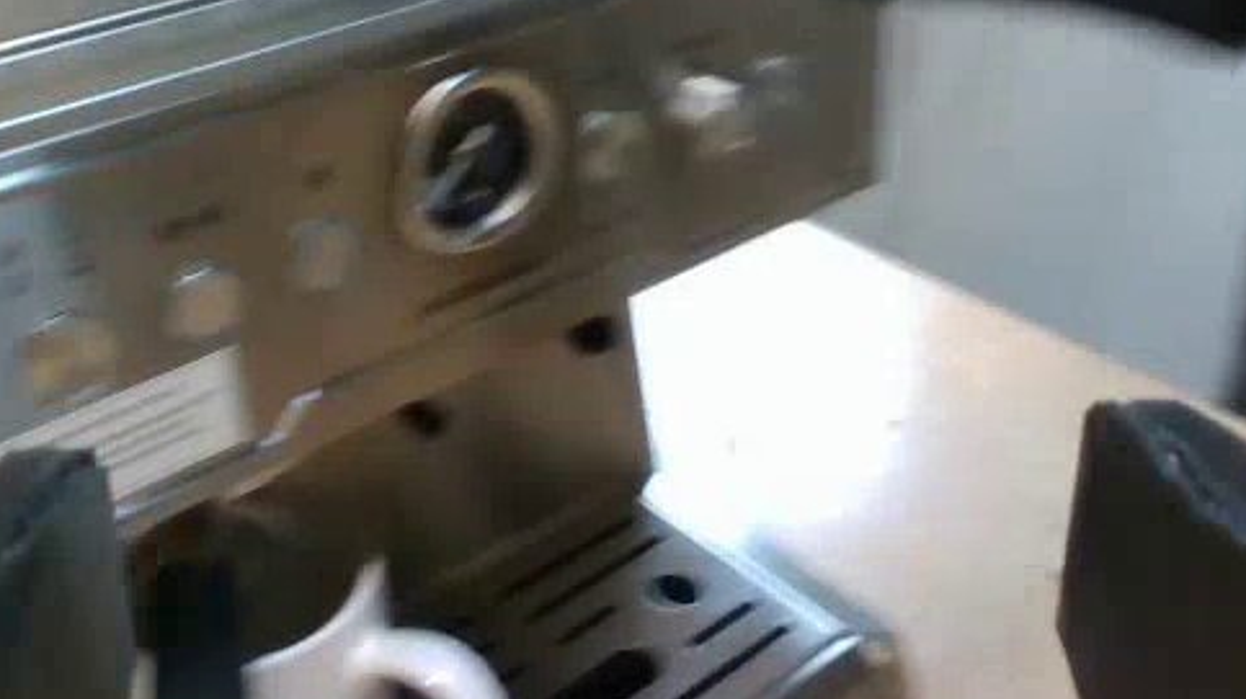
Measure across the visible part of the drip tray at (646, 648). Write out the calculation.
Real size ≈ 14.5 cm
Edges: (463, 637), (888, 637)
Size in pixels = 888 − 463 = 425 px
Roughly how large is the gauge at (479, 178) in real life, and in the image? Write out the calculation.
Real size ≈ 4.2 cm
Edges: (474, 248), (488, 73)
Size in pixels = √((488 − 474)² + (248 − 73)²) = 176 px
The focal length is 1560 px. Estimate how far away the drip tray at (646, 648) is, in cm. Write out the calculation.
Distance from the camera = focal length × real size / size in pixels = 1560 × 14.5 / 425 = 53.2 cm
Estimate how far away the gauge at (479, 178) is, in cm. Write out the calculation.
Distance from the camera = focal length × real size / size in pixels = 1560 × 4.2 / 176 = 37.2 cm
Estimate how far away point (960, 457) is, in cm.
71.9
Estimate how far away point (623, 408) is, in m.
0.60
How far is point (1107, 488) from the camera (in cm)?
11.2
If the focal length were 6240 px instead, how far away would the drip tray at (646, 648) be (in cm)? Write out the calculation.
Distance from the camera = focal length × real size / size in pixels = 6240 × 14.5 / 425 = 212.9 cm
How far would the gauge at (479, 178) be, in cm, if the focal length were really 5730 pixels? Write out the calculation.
Distance from the camera = focal length × real size / size in pixels = 5730 × 4.2 / 176 = 136.7 cm
